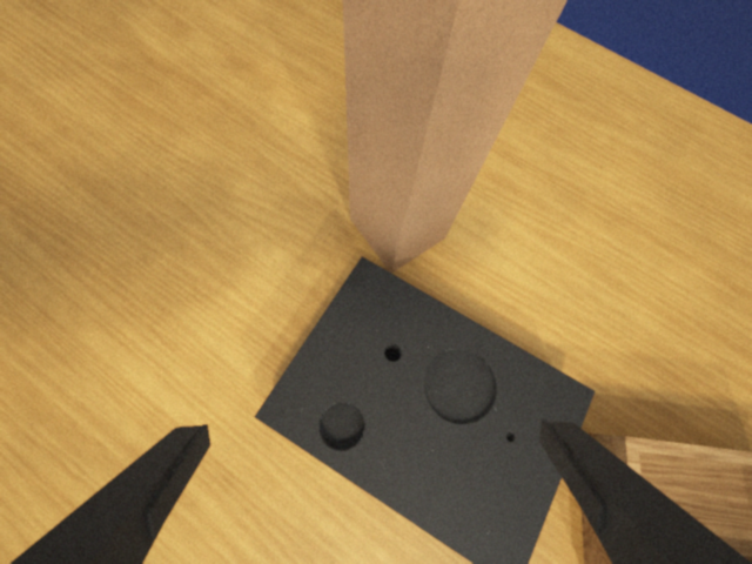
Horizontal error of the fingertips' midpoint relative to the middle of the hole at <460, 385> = 58 mm
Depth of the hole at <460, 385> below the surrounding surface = 4 mm
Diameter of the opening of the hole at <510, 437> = 5 mm
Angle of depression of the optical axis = 71°
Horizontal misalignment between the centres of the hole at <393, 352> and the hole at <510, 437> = 79 mm
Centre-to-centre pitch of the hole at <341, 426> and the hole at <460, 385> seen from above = 70 mm
